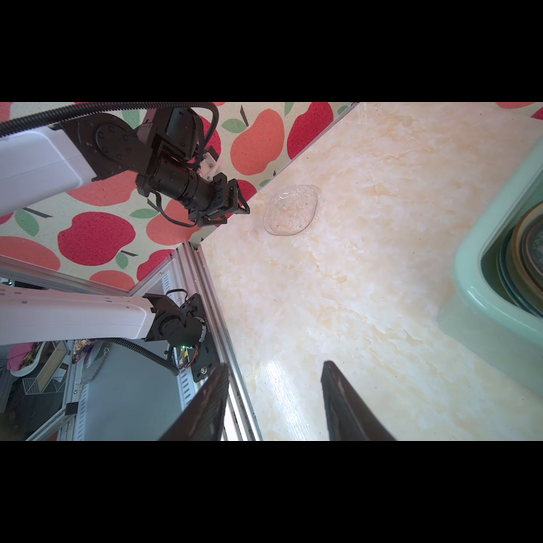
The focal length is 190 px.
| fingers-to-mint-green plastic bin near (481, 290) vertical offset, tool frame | 10mm up |
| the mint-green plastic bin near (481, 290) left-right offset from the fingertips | 151mm right |
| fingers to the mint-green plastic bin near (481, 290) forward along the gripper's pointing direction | 51mm |
